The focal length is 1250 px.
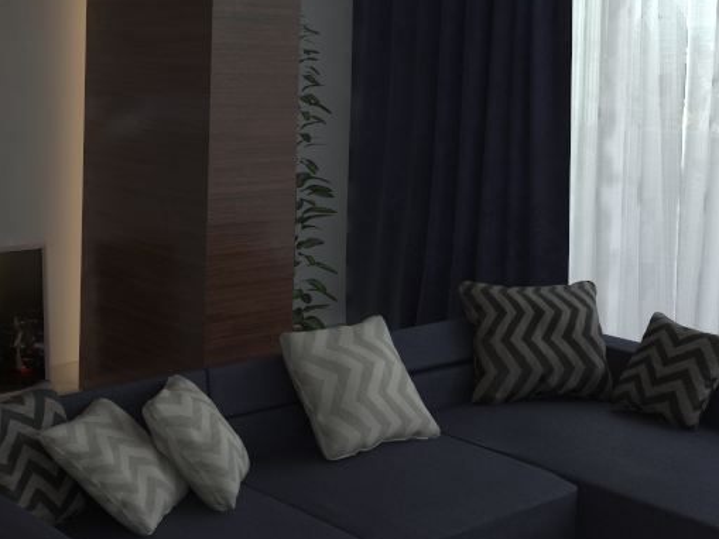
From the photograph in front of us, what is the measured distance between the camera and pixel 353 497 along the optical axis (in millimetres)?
3937

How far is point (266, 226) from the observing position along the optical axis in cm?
546

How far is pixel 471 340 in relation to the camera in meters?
5.02

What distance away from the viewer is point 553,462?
427 centimetres

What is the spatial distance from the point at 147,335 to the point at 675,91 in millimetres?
2577

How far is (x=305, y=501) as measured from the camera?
3.92 metres

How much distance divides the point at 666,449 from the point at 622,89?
6.57ft

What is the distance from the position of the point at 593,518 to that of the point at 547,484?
19cm

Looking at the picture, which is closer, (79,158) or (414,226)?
(79,158)

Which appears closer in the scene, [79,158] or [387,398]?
[387,398]

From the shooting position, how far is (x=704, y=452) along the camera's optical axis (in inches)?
169

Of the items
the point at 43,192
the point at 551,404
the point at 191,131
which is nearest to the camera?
the point at 551,404

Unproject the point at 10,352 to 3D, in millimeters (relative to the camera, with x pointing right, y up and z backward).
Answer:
(-1597, -364, -6027)

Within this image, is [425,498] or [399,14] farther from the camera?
[399,14]

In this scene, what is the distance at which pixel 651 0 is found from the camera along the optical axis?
5.44 m

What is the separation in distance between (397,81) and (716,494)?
3334 millimetres

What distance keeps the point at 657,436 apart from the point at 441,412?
0.83 metres

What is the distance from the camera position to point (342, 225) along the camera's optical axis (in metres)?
7.11

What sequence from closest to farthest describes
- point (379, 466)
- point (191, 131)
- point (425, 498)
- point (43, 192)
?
point (425, 498) → point (379, 466) → point (191, 131) → point (43, 192)

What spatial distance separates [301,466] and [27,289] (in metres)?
2.37

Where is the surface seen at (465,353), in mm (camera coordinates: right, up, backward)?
(419, -327, -4972)

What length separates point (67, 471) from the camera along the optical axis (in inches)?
142

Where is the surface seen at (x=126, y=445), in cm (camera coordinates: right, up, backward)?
(-65, -49, -371)
